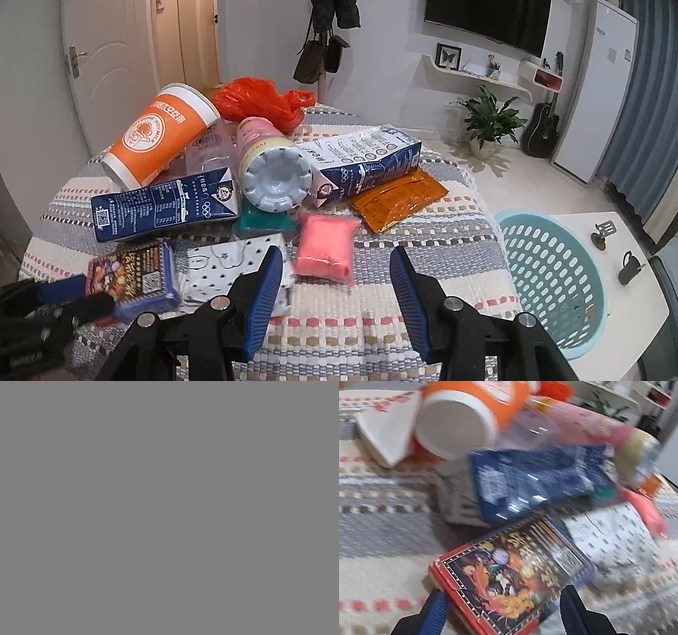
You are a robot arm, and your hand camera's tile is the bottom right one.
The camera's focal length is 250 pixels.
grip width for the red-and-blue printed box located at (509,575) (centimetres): 5.9
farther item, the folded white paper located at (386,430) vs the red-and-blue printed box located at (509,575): folded white paper
